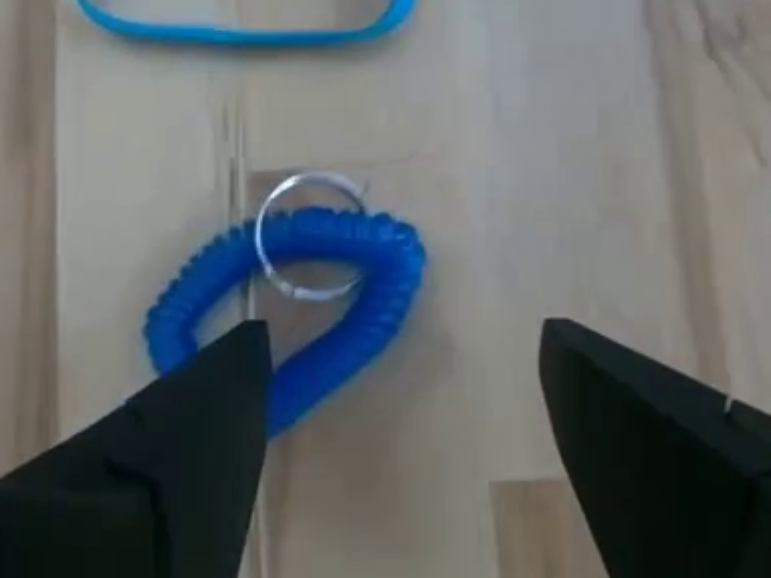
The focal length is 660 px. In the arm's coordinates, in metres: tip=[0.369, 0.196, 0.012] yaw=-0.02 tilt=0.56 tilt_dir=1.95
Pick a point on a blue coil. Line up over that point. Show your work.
Blue coil: at (313, 233)
Where the gripper would land: (433, 339)
Offset right in the image ≈ -0.021 m
Offset up in the image ≈ 0.020 m
Image right, in the arm's axes = (cos(yaw), sin(yaw)) = (cos(-0.02), sin(-0.02)) = (1.000, -0.020)
Image up, in the arm's axes = (-sin(yaw), cos(yaw)) = (0.020, 1.000)
Move = offset right * image right + offset up * image up = -0.021 * (1.000, -0.020) + 0.020 * (0.020, 1.000) = (-0.021, 0.020) m
Target = tip + move = (0.369, 0.196) + (-0.021, 0.020) = (0.348, 0.216) m
Distance to move = sqrt((-0.021)^2 + 0.020^2) = 0.029 m
Lined up before the move (within 0.02 m)? 0.029 >= 0.02, so no
